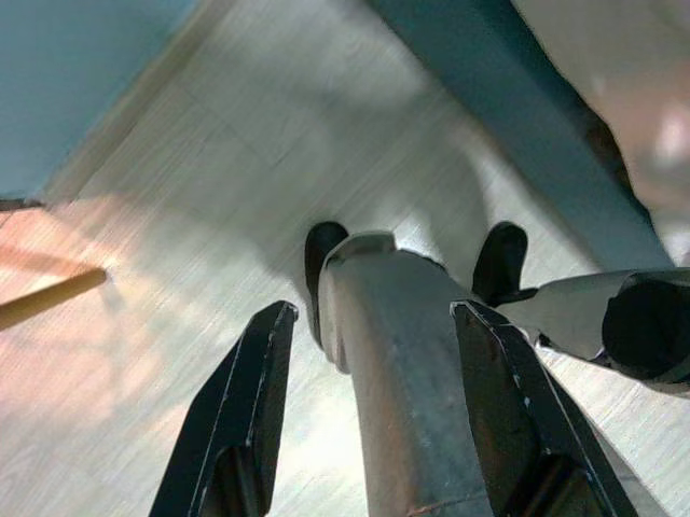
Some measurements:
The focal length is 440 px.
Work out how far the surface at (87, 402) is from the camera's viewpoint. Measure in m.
About 0.616 m.
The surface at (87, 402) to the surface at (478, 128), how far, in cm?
About 67.0 cm.
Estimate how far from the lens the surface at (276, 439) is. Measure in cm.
About 8.5 cm.
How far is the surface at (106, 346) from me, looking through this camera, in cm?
About 60.9 cm.
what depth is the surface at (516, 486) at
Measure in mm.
About 74 mm.
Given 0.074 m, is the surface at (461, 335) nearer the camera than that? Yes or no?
No.
